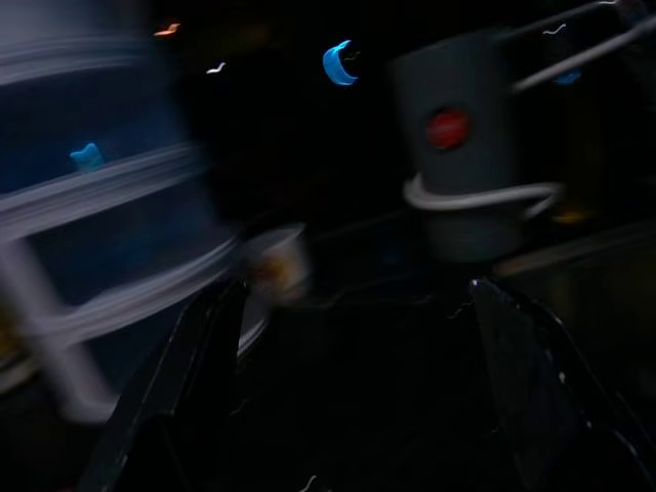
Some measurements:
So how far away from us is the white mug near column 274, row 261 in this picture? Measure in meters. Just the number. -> 0.510
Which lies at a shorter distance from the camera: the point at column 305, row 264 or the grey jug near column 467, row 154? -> grey jug near column 467, row 154
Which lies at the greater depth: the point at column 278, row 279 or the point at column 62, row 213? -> point at column 278, row 279
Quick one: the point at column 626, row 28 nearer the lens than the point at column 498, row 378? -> no
